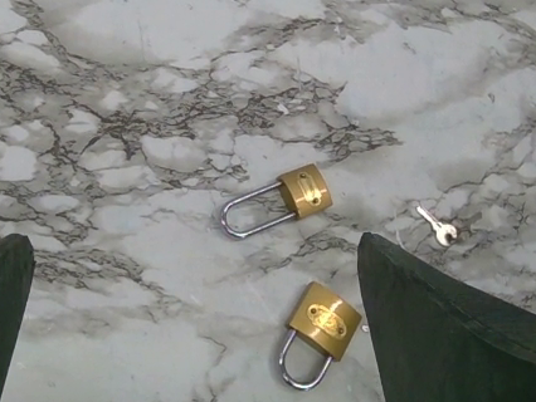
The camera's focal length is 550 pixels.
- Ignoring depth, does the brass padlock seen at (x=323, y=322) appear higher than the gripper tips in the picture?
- No.
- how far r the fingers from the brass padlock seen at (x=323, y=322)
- Approximately 18.7 cm.
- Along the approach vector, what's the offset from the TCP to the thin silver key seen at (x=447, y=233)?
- The thin silver key seen at (x=447, y=233) is 12.8 cm ahead.
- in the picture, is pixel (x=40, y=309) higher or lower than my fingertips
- Pixel (x=40, y=309) is lower in the picture.
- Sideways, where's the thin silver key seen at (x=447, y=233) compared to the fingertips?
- Maybe 16.4 cm to the right.
